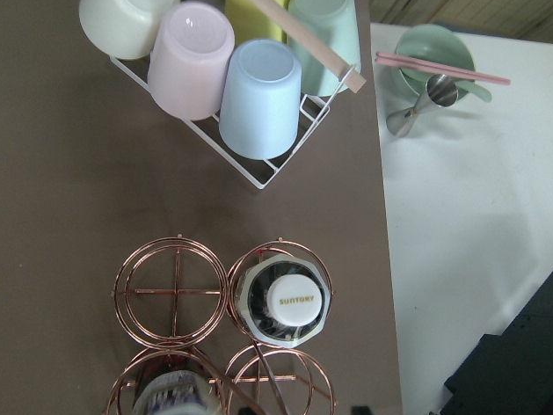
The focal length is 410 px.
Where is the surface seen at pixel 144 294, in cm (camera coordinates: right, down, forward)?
(-13.6, 9.0, 42.1)

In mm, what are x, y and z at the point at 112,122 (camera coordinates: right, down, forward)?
(-180, -93, 450)

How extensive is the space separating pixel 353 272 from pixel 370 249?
35 millimetres

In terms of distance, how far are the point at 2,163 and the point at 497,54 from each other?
778 millimetres

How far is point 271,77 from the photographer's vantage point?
32.1cm

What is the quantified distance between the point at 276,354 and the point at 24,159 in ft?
1.095

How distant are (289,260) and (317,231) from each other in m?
0.215

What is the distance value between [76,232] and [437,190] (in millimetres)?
511

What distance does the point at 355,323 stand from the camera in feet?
1.517

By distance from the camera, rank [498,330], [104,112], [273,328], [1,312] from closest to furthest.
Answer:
[273,328] < [1,312] < [104,112] < [498,330]

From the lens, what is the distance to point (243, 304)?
0.847ft

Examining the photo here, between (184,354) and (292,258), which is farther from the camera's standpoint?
(184,354)

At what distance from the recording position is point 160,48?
0.324m

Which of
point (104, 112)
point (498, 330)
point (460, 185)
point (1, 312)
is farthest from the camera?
point (460, 185)

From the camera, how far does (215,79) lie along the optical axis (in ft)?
1.111

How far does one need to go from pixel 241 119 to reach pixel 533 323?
493mm

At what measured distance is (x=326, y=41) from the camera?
349 mm

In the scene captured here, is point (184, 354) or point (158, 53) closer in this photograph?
point (158, 53)

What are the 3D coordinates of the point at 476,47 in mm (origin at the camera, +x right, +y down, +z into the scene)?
(354, -284, 722)

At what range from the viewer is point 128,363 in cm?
40.4

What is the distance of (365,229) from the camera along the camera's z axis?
489 mm

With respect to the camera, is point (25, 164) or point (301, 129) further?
point (301, 129)

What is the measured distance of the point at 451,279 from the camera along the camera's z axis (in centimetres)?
61.4
